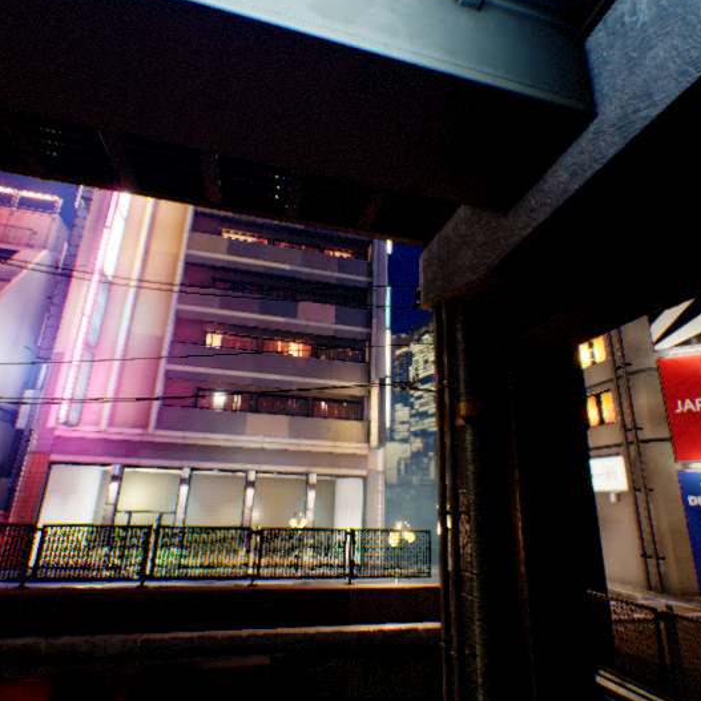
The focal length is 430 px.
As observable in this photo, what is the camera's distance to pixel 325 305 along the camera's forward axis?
923 inches

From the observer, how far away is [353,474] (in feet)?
69.0

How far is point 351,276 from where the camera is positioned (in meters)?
24.4

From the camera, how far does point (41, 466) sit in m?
18.0

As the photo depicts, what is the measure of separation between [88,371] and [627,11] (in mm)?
20969

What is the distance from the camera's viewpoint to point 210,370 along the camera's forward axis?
68.4 ft

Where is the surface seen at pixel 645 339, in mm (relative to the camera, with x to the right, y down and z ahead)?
(12948, -424, 18448)

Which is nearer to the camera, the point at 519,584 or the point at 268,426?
the point at 519,584

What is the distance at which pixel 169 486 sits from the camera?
25592 millimetres

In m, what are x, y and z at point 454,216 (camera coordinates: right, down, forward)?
(2.33, -2.99, 9.64)

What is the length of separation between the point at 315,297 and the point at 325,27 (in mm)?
20265

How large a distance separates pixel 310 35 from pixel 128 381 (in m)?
18.7

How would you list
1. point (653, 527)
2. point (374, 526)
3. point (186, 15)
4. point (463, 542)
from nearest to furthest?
point (186, 15) → point (463, 542) → point (653, 527) → point (374, 526)

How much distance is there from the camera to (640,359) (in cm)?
1831

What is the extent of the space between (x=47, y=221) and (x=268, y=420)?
20.6m

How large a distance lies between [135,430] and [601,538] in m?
21.8

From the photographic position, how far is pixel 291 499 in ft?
88.4

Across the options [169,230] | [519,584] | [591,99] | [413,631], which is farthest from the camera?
[169,230]

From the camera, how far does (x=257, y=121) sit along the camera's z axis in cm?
601

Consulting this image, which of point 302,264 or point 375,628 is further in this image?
point 302,264

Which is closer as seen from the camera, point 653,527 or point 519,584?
point 519,584

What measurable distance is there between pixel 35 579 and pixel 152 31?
34.0 ft

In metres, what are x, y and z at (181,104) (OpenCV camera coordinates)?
(-2.23, -3.23, 5.81)
